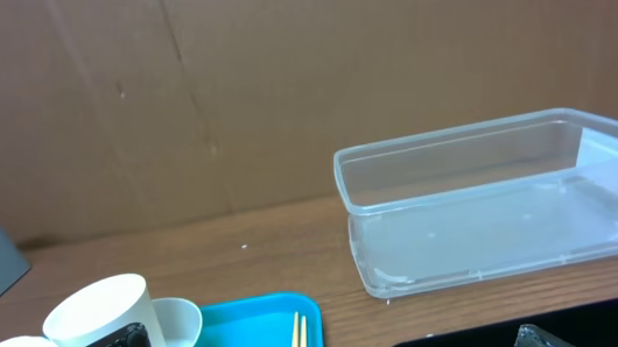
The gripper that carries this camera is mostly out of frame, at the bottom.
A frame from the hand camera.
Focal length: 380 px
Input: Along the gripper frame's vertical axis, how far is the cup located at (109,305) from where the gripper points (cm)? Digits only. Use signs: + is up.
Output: -12.6
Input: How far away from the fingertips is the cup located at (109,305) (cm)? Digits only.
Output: 27.4
